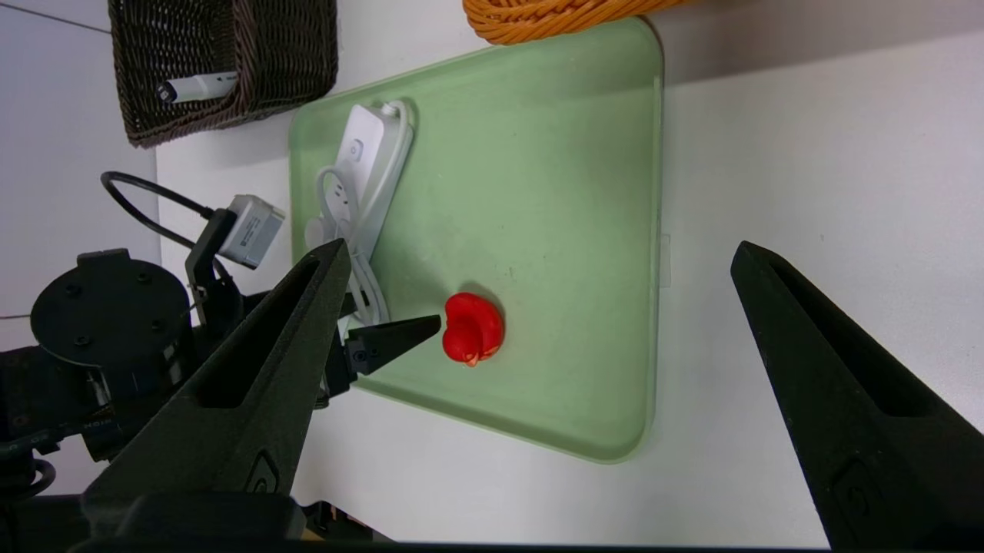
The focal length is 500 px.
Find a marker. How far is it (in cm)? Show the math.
Pixel: (196, 85)
Edges: (155, 93), (235, 84)
Size in pixels = √((235 - 155)² + (93 - 84)²) = 81 px
Actual size ≈ 6.0 cm
Distance from the camera = focal length · actual size / size in pixels = 500 · 6.0 / 81 = 37.0 cm
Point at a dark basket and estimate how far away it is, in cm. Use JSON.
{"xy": [260, 70], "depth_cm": 38.6}
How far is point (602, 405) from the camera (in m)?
0.313
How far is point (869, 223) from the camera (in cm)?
22.6
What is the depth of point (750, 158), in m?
0.255
